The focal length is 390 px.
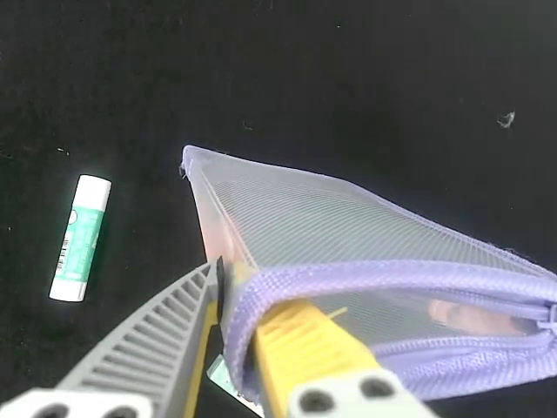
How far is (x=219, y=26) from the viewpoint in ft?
1.035

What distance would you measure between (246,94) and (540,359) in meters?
0.256

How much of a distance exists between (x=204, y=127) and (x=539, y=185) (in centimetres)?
32.1

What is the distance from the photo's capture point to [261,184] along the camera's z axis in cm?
22.8

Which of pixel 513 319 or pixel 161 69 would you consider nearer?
pixel 513 319

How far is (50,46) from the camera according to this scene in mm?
282

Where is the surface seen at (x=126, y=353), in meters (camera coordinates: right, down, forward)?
(-0.031, 0.033, 0.087)

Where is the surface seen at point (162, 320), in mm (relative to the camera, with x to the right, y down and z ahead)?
(-27, 29, 99)

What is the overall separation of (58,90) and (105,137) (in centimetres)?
4.5

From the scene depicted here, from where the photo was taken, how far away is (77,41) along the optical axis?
11.31 inches

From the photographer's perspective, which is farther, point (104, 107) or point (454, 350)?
point (104, 107)

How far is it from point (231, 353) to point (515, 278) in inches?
3.58

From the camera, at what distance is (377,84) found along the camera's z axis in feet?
1.136

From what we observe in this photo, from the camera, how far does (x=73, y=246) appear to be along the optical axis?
10.32 inches

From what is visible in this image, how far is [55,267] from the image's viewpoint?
270mm

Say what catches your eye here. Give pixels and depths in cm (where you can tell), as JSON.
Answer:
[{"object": "purple mesh pouch", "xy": [348, 236]}, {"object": "glue stick", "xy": [81, 238], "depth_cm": 26.4}]

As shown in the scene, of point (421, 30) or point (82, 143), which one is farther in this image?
point (421, 30)

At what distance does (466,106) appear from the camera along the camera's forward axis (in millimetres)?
368
